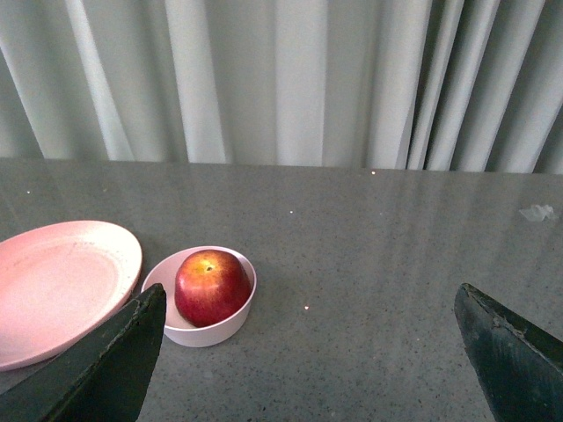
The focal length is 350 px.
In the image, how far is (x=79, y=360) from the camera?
0.226 feet

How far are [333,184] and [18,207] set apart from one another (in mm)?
548

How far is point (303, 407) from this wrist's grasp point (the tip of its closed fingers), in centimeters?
25.6

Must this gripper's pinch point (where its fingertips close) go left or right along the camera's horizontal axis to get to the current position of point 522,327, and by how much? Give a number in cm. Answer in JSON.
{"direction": "right", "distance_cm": 4.7}

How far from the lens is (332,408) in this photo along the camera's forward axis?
1.011 feet

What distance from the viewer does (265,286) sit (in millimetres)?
431

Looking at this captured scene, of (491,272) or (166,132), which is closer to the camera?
(491,272)

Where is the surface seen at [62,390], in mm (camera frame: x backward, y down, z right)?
(-61, 31, -39)

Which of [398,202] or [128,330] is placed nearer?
[128,330]

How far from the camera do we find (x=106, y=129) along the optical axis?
2.330ft

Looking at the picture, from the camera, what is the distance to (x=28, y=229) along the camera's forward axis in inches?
20.99

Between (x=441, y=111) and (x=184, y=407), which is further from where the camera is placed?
(x=441, y=111)

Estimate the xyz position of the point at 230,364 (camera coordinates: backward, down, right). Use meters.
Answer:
(-0.343, 0.147, -0.050)

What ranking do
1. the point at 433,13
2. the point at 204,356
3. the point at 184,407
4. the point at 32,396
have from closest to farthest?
the point at 32,396 < the point at 184,407 < the point at 204,356 < the point at 433,13

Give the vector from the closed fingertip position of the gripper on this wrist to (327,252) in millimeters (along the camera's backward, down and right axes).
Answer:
(-385, 29, 56)

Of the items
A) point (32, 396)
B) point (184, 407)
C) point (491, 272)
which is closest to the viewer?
point (32, 396)

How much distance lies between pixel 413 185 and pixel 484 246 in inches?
7.36

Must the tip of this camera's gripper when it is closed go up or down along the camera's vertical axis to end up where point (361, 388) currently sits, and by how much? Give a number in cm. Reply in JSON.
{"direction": "down", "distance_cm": 13.8}

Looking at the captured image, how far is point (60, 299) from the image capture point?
1.342 feet

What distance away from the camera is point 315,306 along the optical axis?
0.405m

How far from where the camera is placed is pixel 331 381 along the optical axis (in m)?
0.328

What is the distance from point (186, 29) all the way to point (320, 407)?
584 mm

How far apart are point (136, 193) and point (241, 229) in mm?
227

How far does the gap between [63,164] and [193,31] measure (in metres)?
0.395

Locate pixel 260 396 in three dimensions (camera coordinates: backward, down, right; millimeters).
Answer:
(-316, 165, -19)

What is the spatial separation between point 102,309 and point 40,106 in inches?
20.58

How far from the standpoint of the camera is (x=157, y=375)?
0.334 meters
